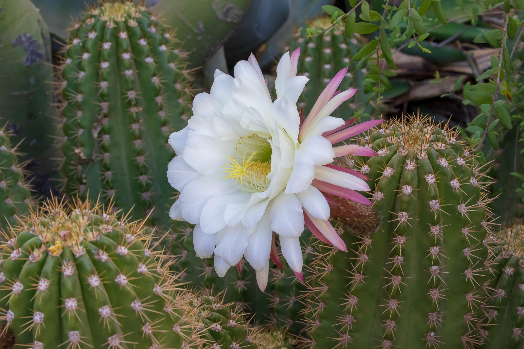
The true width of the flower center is 1.7 inches.
